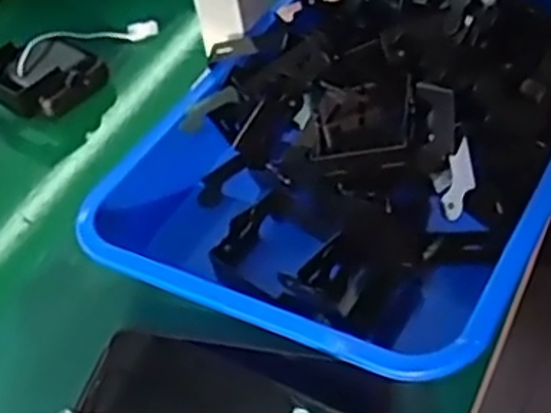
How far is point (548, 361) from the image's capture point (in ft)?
4.111

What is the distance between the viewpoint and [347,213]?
54.8 centimetres

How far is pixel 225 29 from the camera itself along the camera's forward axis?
66.1 cm

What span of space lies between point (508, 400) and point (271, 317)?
86.8cm

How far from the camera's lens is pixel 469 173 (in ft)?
1.597

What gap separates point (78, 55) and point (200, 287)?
290 millimetres

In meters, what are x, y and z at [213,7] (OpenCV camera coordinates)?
(-0.046, -0.150, 0.656)

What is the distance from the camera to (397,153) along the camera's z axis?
517mm

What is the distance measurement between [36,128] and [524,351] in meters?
0.827

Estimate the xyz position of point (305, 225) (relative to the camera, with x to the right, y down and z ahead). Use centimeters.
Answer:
(2.0, 1.2, 55.6)

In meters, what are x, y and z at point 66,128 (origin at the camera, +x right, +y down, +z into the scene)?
(-0.164, -0.062, 0.710)

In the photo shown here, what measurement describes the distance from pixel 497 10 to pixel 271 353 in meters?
0.255

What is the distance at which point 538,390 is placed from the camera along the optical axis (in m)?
1.244

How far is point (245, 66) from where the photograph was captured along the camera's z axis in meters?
0.614

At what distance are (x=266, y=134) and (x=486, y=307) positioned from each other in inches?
8.34

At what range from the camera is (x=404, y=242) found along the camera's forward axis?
550mm

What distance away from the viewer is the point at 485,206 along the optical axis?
52.3 centimetres
